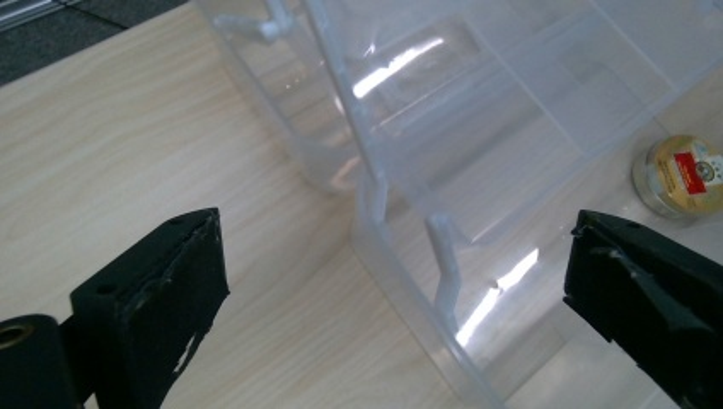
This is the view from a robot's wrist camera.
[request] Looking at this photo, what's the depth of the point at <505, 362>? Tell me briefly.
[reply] Looking through the camera, the point at <505, 362> is about 274 millimeters away.
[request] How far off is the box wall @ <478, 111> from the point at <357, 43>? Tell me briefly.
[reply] The box wall @ <478, 111> lies at a distance from the point at <357, 43> of about 123 millimeters.
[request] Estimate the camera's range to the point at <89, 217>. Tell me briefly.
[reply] From the viewpoint of this photo, the point at <89, 217> is 264 millimeters away.
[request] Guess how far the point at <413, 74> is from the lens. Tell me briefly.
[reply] In camera coordinates, the point at <413, 74> has a depth of 328 millimeters.
